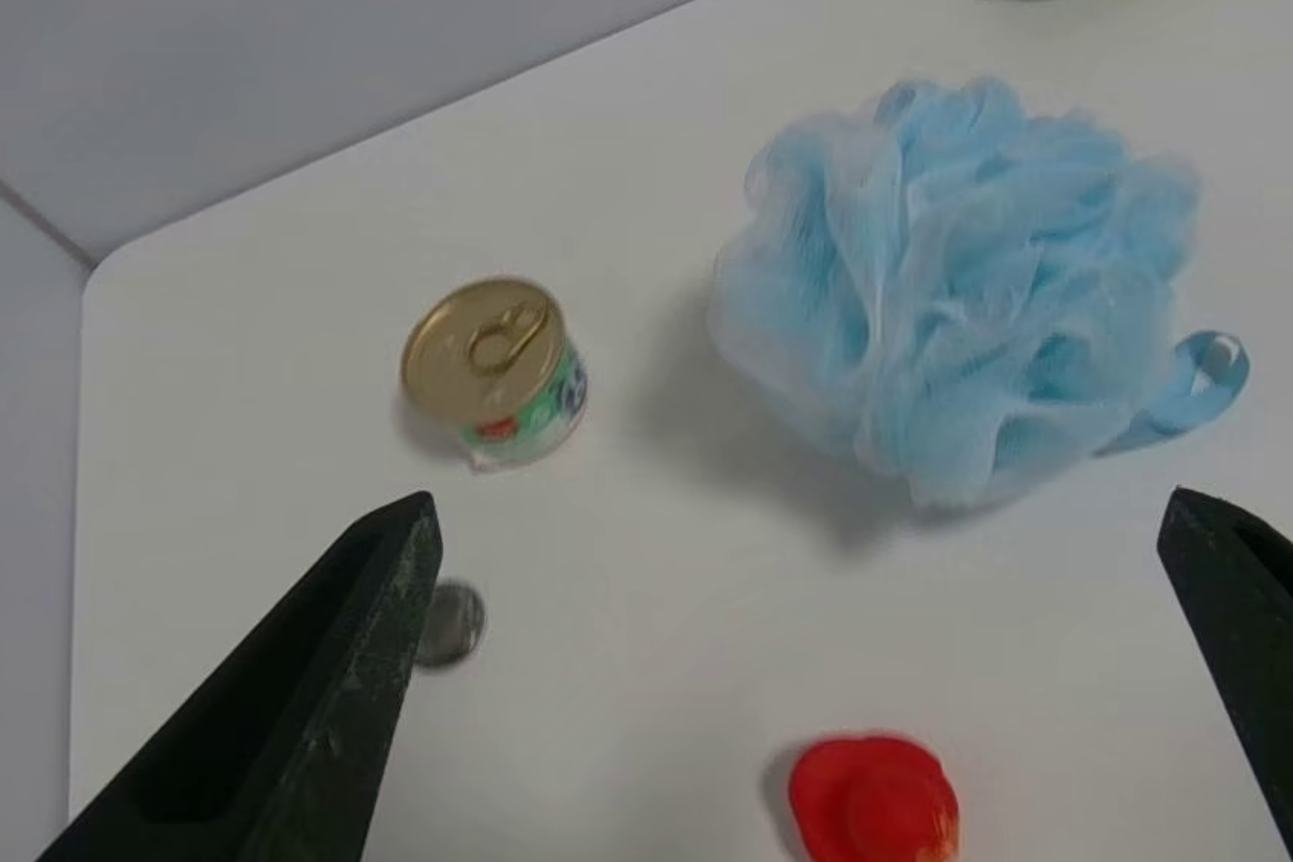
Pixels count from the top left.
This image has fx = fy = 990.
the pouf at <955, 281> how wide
13 cm.
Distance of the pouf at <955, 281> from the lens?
26 cm.
